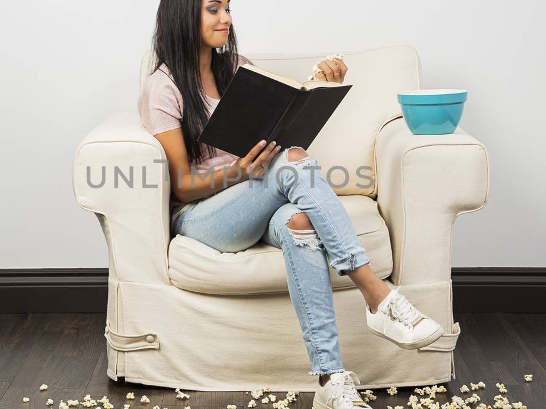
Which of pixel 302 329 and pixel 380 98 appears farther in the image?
pixel 380 98

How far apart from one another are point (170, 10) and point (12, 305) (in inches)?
47.5

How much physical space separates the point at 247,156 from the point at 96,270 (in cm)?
99

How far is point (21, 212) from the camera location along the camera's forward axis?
113 inches

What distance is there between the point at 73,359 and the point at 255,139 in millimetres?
866

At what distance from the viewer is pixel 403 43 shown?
282 cm

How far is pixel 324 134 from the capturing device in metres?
2.52

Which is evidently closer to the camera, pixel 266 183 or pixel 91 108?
pixel 266 183

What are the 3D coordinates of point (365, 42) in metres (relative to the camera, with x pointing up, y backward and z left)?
(0.53, -2.81, -0.30)

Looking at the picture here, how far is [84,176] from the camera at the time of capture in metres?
2.11

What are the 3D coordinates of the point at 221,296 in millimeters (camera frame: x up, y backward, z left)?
(-233, -2193, 132)

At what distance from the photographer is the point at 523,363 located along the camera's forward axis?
2429mm

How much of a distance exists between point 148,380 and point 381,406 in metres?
0.60

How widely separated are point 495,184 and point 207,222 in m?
1.18

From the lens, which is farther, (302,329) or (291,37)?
(291,37)

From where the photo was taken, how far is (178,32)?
7.31 feet

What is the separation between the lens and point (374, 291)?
2051 mm

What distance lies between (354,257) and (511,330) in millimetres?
918

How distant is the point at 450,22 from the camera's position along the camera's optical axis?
280cm

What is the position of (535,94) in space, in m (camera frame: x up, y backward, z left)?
(0.36, -2.85, -0.85)

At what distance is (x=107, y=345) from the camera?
93.1 inches
